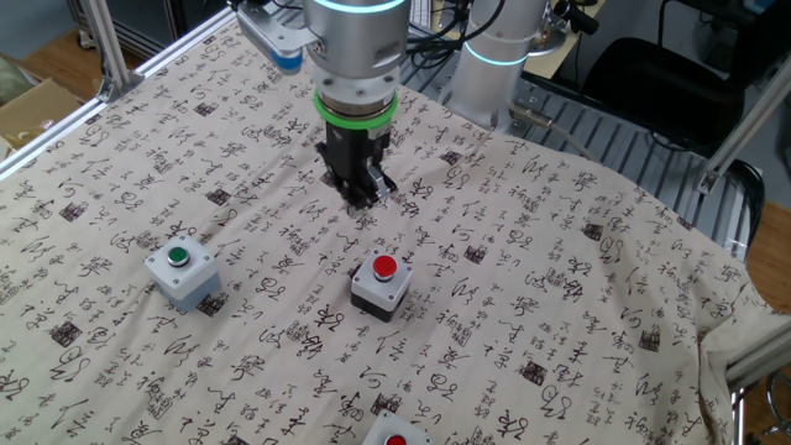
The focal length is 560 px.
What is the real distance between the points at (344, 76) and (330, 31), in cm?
4.6
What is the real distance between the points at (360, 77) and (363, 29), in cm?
5.0
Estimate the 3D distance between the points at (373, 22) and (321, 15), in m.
0.05
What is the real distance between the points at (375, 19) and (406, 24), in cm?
4.4
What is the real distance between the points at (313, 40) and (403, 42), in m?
0.08
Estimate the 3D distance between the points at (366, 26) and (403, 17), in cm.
3.9
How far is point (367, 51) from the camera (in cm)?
50.1
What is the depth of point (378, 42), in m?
0.50
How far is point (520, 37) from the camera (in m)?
0.98
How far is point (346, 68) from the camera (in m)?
0.52
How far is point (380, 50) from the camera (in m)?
0.50
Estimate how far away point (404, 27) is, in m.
0.51
